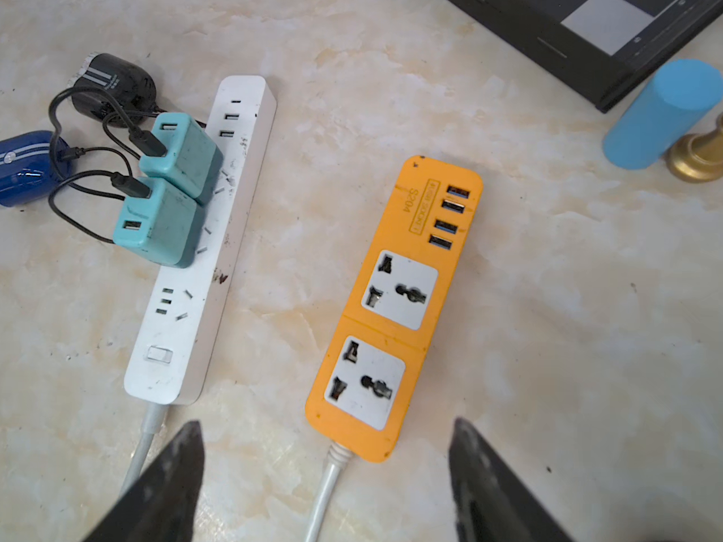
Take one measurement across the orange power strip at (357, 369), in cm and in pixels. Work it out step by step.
Physical size ≈ 5.0 cm
Endpoints: (323, 357), (414, 389)
Apparent size = √((414 − 323)² + (389 − 357)²) = 96 px
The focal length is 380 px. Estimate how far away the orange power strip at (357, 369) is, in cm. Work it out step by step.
Distance = focal length × physical size / apparent size = 380 × 5.0 / 96 = 19.8 cm
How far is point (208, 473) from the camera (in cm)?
22.8
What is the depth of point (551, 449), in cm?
19.7
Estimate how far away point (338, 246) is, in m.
0.260
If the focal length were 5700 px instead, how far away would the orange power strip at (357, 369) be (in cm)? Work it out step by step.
Distance = focal length × physical size / apparent size = 5700 × 5.0 / 96 = 296.9 cm
